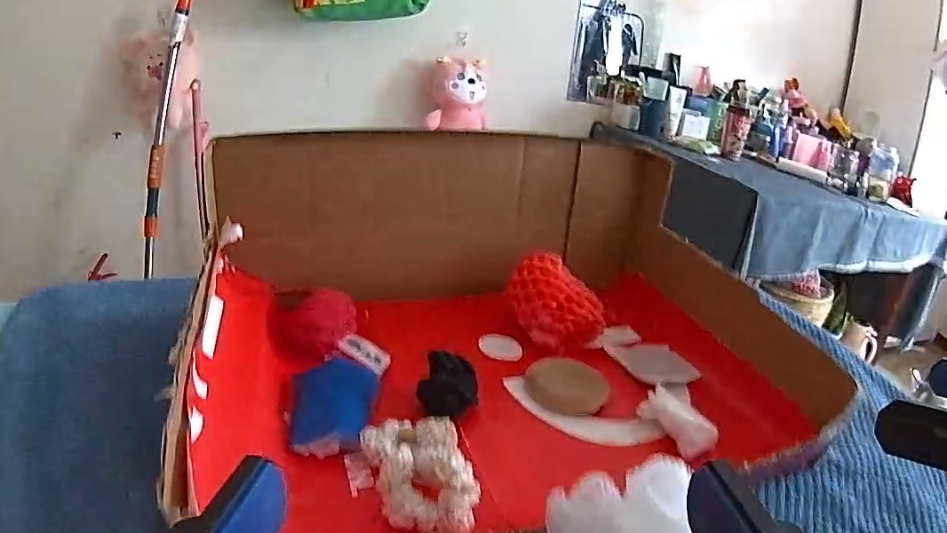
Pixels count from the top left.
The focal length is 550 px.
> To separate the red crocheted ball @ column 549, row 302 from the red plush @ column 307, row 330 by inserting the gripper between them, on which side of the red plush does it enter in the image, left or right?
right
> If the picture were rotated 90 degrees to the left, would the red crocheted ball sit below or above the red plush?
above
